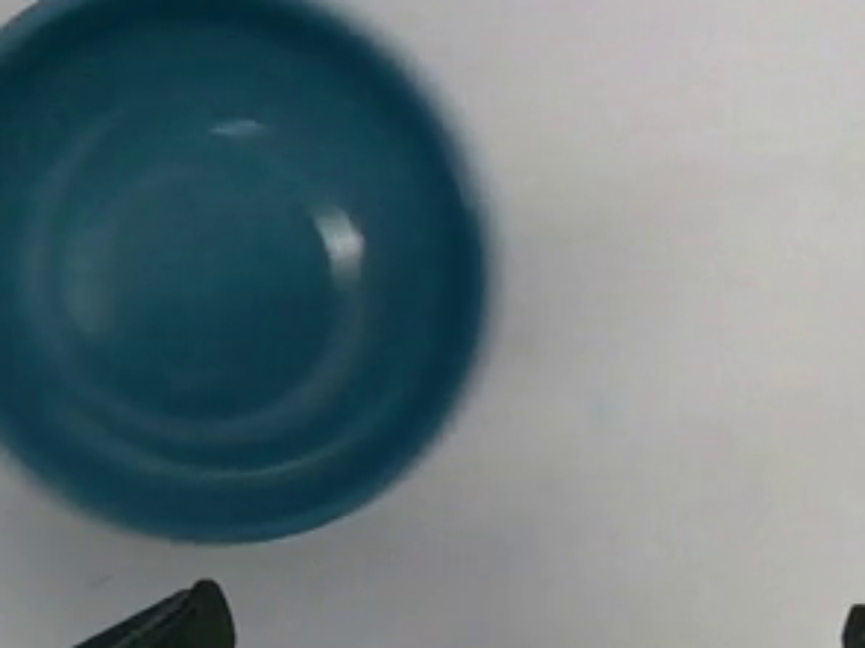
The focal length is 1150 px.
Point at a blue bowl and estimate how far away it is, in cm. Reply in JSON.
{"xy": [203, 244], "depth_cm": 26.4}
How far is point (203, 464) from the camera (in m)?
0.254
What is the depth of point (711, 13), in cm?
32.5
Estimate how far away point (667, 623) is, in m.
0.336
